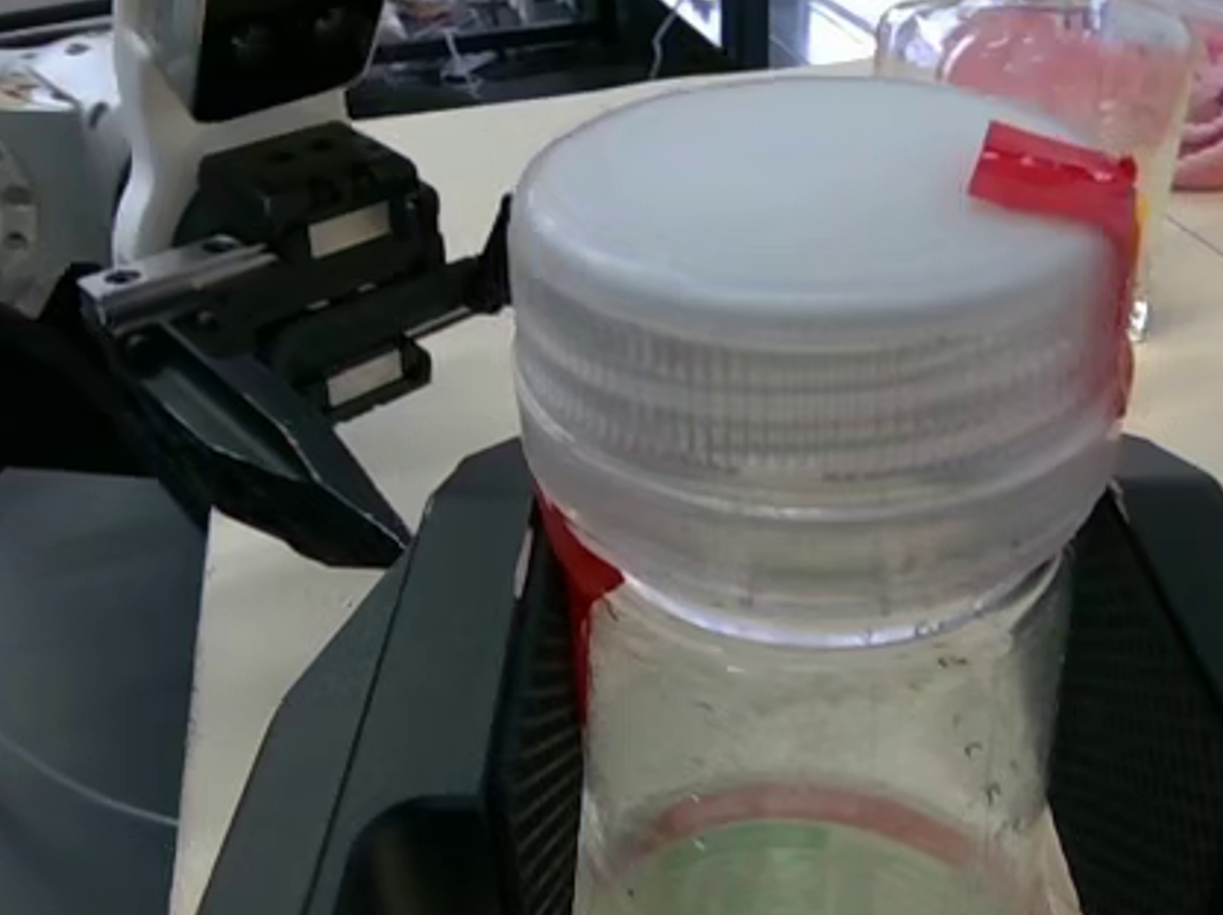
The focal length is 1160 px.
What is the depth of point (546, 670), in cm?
6.8
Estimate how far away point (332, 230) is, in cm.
23.4
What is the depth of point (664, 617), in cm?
6.9
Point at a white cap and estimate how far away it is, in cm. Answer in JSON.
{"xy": [819, 373], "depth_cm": 5.8}
